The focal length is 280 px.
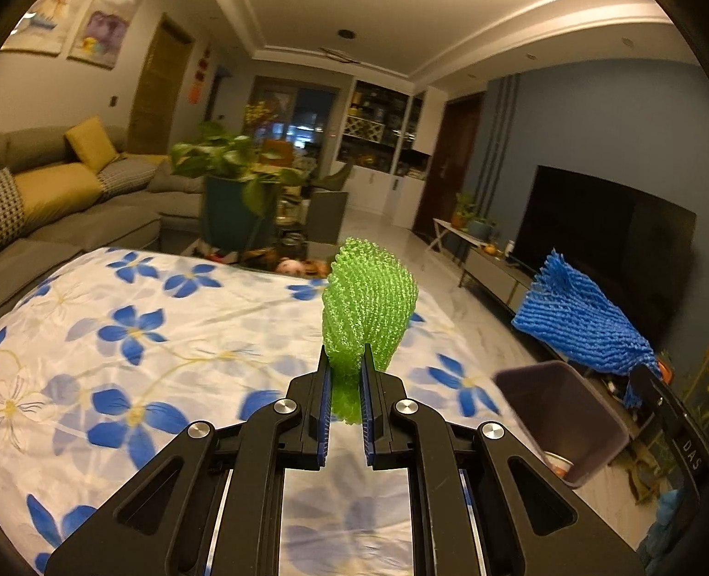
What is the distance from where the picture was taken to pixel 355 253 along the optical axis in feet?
0.565

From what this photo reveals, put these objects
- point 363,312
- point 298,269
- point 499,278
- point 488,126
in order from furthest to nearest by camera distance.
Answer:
point 488,126
point 499,278
point 298,269
point 363,312

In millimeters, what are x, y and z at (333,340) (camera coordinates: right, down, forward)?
(-9, 22, 117)

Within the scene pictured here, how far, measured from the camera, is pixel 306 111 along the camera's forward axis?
4.122 meters

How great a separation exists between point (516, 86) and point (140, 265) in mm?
3441

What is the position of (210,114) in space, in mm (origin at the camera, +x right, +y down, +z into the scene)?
(-2477, -3016, 3719)

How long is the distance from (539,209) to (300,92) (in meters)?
4.255

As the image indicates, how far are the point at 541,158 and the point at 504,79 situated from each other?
133.0cm

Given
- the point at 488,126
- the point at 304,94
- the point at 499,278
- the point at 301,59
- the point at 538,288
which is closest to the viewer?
the point at 538,288

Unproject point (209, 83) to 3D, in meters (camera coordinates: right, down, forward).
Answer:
(-2.124, -3.032, 2.905)

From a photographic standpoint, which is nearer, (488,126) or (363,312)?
(363,312)

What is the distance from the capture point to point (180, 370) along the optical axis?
0.232 metres

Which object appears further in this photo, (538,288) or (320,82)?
(320,82)

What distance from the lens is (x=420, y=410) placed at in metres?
0.074

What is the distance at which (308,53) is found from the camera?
3.368 meters

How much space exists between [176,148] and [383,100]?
15.905 feet

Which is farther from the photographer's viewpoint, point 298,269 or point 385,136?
point 385,136

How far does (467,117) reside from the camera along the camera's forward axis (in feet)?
10.217

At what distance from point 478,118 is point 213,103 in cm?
424.8

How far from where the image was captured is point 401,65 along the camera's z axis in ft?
10.832

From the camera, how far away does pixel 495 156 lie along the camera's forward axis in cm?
251.9

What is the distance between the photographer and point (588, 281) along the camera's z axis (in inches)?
6.54

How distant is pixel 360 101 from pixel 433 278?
11.772ft
